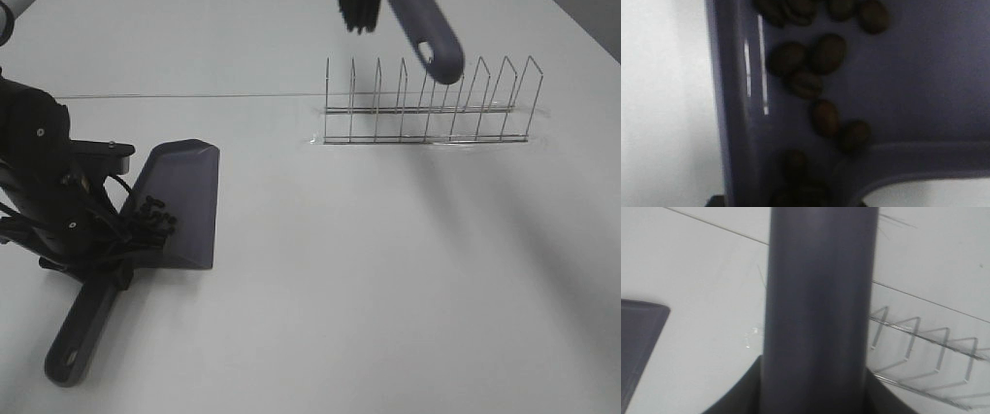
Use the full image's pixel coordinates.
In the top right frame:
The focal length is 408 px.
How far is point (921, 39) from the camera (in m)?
0.112
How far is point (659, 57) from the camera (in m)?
0.118
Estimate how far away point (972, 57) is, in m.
0.114
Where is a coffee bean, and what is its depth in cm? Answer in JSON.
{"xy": [827, 54], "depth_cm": 10.7}
